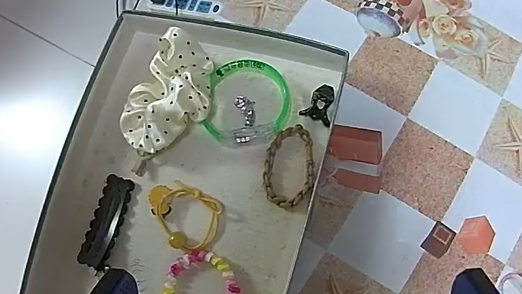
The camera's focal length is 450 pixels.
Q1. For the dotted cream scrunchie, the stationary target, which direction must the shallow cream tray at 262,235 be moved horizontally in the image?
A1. left

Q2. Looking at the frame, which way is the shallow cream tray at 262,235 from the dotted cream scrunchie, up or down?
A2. down

